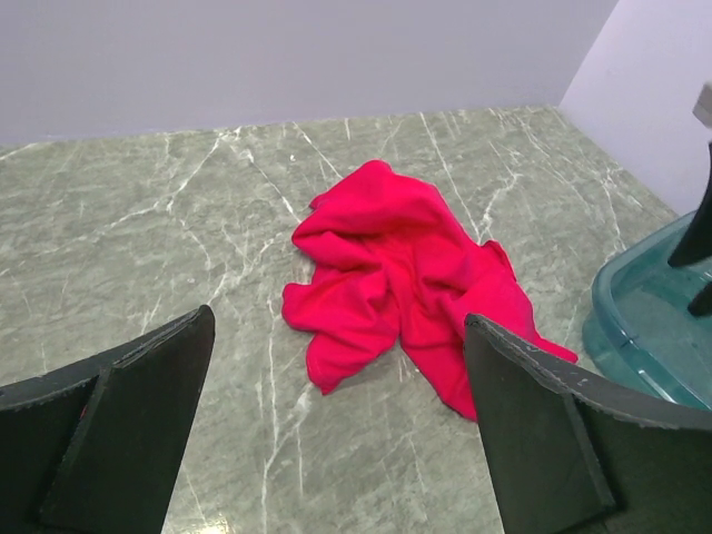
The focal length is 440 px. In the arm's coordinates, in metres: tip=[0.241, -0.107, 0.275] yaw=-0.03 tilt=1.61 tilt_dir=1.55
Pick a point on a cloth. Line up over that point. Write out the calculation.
Cloth: pixel (402, 272)
Where the gripper would land: (284, 510)
Error right in the image ~ 0.093 m
Error up in the image ~ 0.223 m
Image right, in the arm's axes = (cos(yaw), sin(yaw)) = (cos(-0.03), sin(-0.03)) = (1.000, -0.030)
Image up, in the arm's axes = (-sin(yaw), cos(yaw)) = (0.030, 1.000)
Move = error right * image right + error up * image up = 0.093 * (1.000, -0.030) + 0.223 * (0.030, 1.000) = (0.100, 0.220) m
Target = tip + move = (0.241, -0.107) + (0.100, 0.220) = (0.341, 0.113) m
Length of the move = sqrt(0.100**2 + 0.220**2) = 0.242 m
Lined up already (within 0.02 m)? 0.242 >= 0.02, so no
